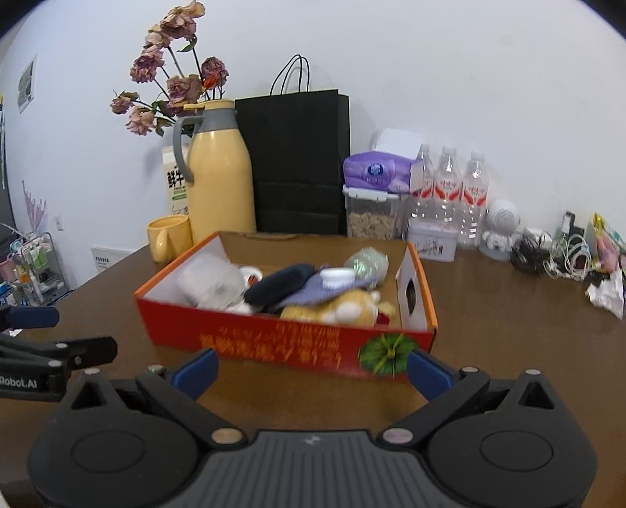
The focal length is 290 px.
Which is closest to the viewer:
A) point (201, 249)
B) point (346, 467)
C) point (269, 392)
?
point (346, 467)

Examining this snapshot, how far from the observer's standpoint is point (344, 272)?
320 millimetres

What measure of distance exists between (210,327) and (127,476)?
0.257 metres

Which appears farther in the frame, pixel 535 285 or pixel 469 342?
pixel 535 285

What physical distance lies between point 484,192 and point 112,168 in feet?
4.032

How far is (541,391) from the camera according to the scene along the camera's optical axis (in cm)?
6.5

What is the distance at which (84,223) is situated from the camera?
3.513ft

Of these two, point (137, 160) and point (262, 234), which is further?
point (137, 160)

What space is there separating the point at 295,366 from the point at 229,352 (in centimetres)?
7.3

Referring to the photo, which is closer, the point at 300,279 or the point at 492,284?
the point at 300,279

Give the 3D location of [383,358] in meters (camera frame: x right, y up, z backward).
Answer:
(0.066, -0.072, -0.263)

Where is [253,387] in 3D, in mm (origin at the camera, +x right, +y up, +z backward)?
(-61, -106, -275)

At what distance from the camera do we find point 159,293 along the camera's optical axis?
333 mm

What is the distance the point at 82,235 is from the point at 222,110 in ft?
3.932

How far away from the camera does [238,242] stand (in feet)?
1.593

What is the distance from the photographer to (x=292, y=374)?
29.1 centimetres

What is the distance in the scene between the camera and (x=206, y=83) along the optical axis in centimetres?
42.2

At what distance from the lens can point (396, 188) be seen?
19.61 inches

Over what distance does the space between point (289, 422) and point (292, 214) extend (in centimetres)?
47.4

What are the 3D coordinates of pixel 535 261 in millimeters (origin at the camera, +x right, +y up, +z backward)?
(497, 47, -512)

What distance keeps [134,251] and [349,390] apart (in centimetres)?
109.4

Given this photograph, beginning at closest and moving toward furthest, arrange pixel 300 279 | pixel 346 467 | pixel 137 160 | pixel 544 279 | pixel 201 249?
pixel 346 467 < pixel 300 279 < pixel 201 249 < pixel 544 279 < pixel 137 160

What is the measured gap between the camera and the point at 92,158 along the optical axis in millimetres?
880
